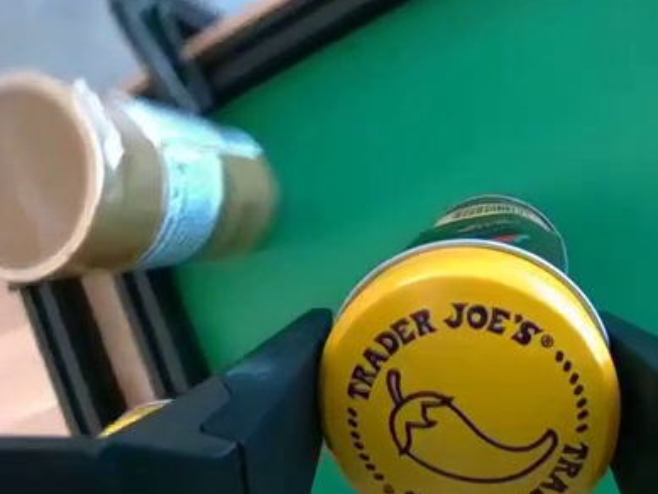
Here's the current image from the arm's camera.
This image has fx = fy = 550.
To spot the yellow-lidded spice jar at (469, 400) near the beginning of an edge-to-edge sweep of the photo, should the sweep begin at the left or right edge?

Right.

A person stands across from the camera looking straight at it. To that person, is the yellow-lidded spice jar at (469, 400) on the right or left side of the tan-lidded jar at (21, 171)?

Left.

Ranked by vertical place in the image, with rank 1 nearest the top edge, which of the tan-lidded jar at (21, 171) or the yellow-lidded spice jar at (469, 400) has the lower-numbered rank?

The tan-lidded jar.

